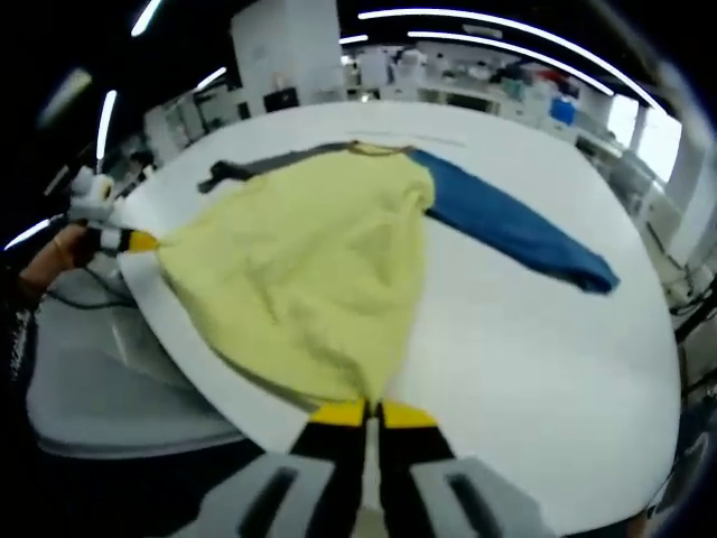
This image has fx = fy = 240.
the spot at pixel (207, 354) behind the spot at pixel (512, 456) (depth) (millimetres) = 64
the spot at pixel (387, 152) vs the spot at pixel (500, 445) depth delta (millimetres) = 253
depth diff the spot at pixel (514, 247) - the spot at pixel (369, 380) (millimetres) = 85
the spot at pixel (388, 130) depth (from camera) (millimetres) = 484
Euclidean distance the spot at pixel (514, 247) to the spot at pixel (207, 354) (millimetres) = 317
